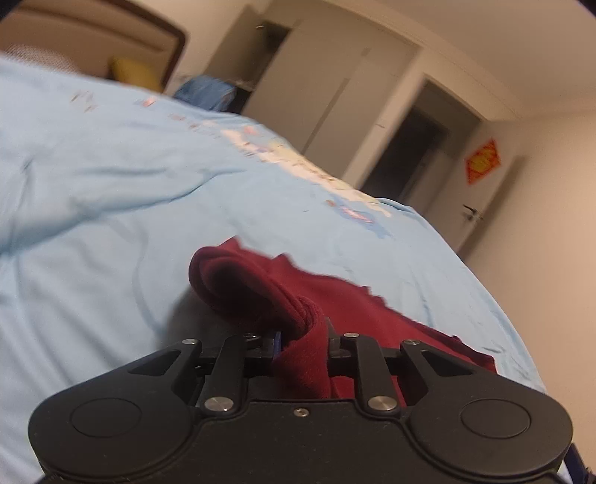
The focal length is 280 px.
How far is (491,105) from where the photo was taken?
224.7 cm

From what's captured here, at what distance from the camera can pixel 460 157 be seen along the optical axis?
2503mm

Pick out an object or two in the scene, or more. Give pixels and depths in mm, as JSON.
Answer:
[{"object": "pale blue bed", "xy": [93, 186], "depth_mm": 213}]

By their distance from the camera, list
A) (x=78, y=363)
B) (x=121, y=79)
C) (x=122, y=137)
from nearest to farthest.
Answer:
(x=78, y=363) → (x=122, y=137) → (x=121, y=79)

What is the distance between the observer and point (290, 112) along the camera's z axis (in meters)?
2.588

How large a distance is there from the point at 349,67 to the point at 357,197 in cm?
203.4

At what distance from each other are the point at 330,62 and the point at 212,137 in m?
2.280

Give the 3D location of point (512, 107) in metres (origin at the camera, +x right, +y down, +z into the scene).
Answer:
(2.359, -1.700, 2.163)

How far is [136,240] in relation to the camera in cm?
20.6

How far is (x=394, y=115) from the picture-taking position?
249.2 cm

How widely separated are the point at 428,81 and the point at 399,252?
8.970ft

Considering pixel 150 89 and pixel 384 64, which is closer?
pixel 150 89

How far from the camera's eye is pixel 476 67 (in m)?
2.102

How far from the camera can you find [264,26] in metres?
2.421

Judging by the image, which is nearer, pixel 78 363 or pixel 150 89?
pixel 78 363

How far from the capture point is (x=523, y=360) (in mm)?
518

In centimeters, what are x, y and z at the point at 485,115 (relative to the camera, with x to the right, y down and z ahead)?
(199.5, -155.7, 231.3)

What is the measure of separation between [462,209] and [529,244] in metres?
0.717
